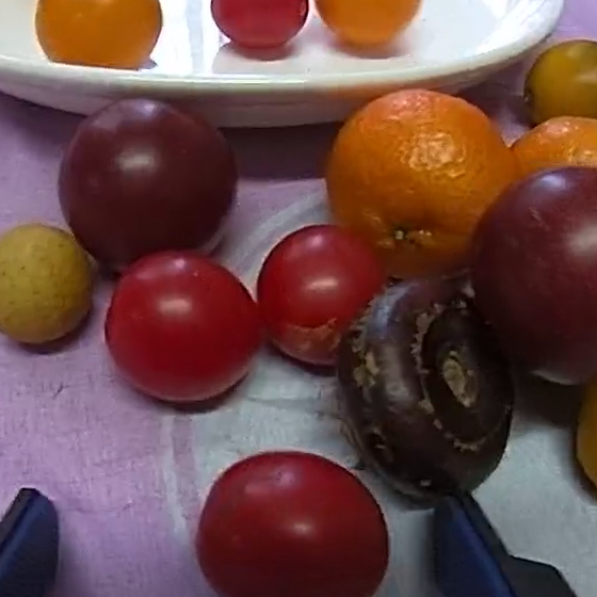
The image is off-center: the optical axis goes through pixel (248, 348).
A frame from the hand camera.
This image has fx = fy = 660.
In the camera's frame, with x right, y up, z forward, what is the (x, y, z) position of the tangerine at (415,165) in cm?
(3.6, 3.6, 13.2)

